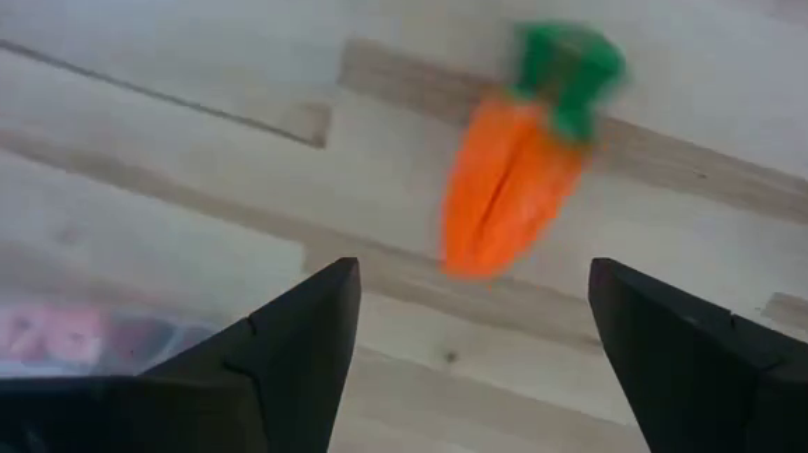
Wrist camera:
The TCP must translate sideways to align with the orange carrot at pixel x=510, y=195, by 0.4 inches right.
Along where the gripper points, the separation between its tips and the orange carrot at pixel x=510, y=195 is 1.9 inches.
